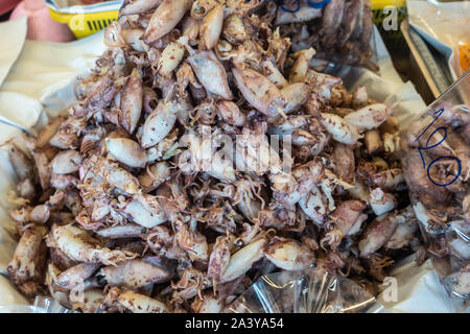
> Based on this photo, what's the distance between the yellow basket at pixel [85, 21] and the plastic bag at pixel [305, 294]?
53.7 centimeters
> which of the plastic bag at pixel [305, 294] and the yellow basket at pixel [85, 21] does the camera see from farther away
The yellow basket
